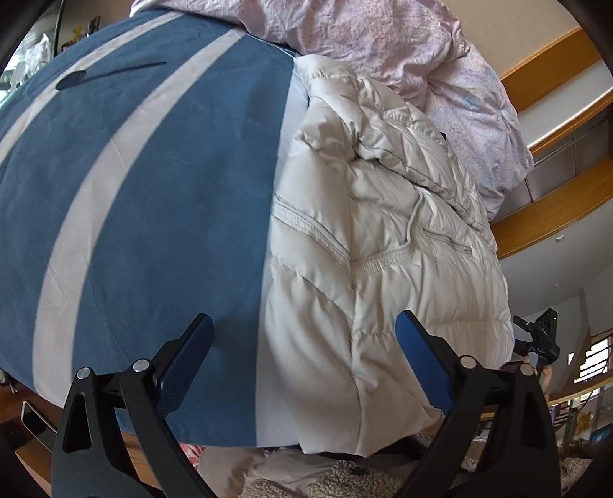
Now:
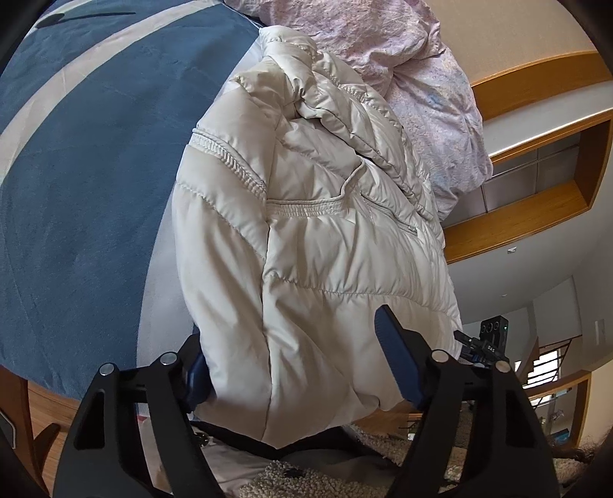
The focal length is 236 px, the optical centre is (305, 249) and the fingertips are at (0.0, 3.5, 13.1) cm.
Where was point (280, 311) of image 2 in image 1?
[365, 360]
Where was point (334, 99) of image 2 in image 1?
[388, 137]
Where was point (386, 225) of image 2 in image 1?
[446, 256]
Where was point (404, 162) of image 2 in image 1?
[454, 181]
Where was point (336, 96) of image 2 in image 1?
[389, 133]
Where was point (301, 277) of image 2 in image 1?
[380, 326]
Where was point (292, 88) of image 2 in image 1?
[350, 132]
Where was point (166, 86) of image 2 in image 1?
[230, 148]
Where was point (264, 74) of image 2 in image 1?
[324, 124]
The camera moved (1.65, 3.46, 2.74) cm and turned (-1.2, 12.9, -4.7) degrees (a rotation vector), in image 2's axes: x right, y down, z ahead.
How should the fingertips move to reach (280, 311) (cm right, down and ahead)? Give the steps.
In image 1: (365, 360)
Lens distortion: too large to triangulate
Estimated depth ~ 10.1 cm
Right of the camera = (x - centre x) * depth / focal length = (280 - 305) * 10.1 / 236 = -1.1 cm
Down from the camera = (y - centre y) * depth / focal length = (311 - 249) * 10.1 / 236 = 2.7 cm
Offset = (right, down, depth) - fingertips = (-1.1, 2.7, 10.1) - (0.0, 3.5, 13.1) = (-1.1, -0.8, -3.0) cm
Between the fingers? maybe
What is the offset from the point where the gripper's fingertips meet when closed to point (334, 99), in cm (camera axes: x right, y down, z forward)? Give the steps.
In image 1: (388, 137)
Lens distortion: too large to triangulate
Estimated depth ~ 20.0 cm
Right of the camera ~ 2.9 cm
Down from the camera ~ -14.9 cm
Offset = (right, down, depth) - fingertips = (2.9, -14.9, 20.0) - (0.0, 3.5, 13.1) = (2.9, -18.4, 6.9) cm
Between the fingers? no
